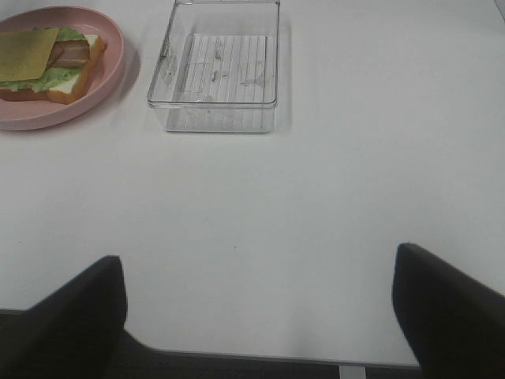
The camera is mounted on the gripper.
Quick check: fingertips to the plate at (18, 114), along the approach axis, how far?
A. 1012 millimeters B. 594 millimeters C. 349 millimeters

C

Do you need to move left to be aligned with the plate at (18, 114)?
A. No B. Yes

B

